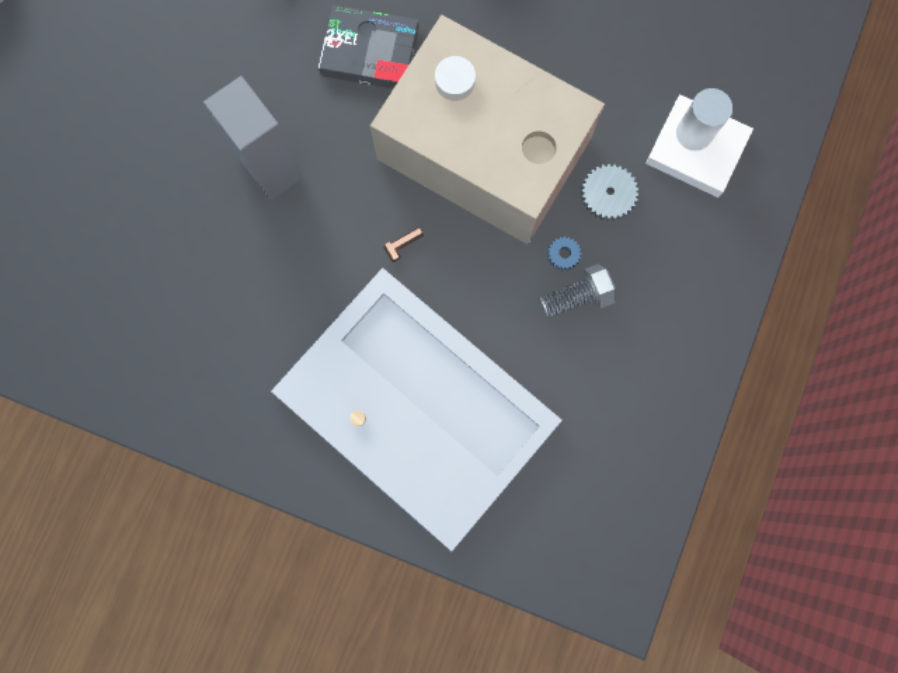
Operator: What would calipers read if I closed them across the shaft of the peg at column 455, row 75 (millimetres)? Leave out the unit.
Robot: 32
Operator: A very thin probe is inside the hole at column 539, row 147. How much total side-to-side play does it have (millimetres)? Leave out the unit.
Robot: 28
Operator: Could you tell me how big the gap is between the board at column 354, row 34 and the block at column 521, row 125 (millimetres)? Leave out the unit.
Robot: 11
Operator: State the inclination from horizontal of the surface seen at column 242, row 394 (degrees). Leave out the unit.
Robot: 0
